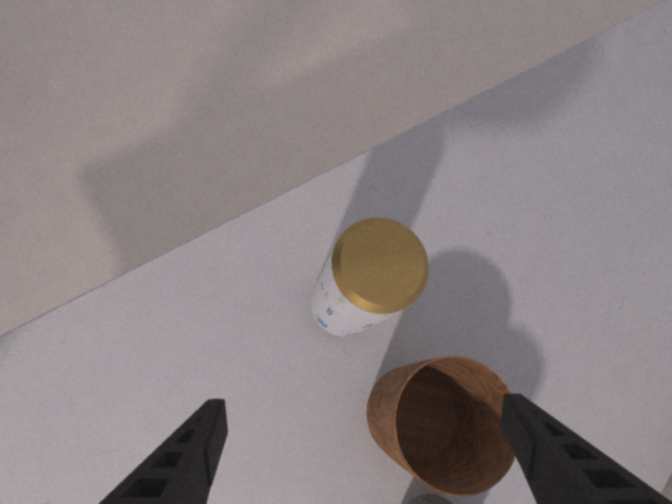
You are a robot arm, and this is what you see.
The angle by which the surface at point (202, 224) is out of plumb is 90°.
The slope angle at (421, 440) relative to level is 0°.
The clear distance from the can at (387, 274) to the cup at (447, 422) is 3 centimetres.
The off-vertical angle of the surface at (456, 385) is 3°.
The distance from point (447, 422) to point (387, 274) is 17 centimetres.
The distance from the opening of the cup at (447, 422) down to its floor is 9 centimetres.
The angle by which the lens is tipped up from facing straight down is 18°.
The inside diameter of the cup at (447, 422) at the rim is 7 centimetres.
